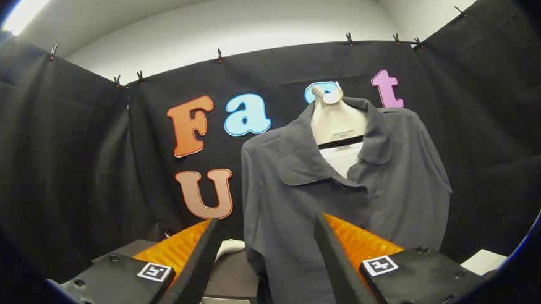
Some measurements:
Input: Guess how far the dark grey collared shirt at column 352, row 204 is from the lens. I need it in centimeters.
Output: ~34.4 centimeters.
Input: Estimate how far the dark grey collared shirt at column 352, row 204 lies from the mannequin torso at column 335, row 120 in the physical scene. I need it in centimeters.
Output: ~19.1 centimeters.
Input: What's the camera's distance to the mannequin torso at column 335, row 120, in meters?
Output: ~0.392 meters.
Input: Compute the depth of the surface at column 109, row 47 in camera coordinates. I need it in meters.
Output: ~1.416 meters.
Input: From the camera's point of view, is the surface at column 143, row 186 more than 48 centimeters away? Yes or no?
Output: Yes.
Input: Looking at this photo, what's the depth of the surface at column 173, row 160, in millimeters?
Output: ~1091 millimeters.
